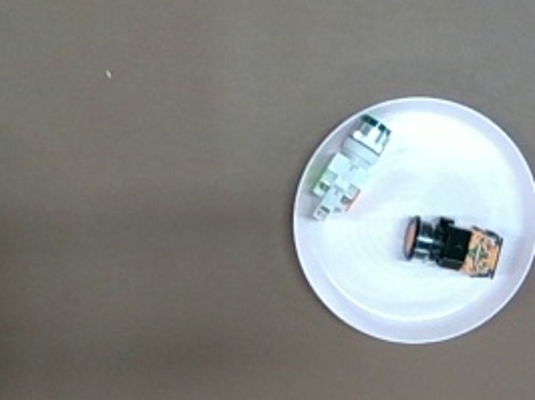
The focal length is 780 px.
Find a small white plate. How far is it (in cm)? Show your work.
Position in the image: (451, 165)
Opposite edges: (329, 307), (502, 133)
Span in pixels = sqrt((502 - 329)^2 + (307 - 133)^2) = 245 px
Actual span ≈ 18.3 cm
Distance = focal length * actual span / span in pixels = 780 * 18.3 / 245 = 58.3 cm
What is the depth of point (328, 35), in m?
0.575
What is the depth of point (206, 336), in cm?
60.8
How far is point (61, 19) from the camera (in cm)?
56.9
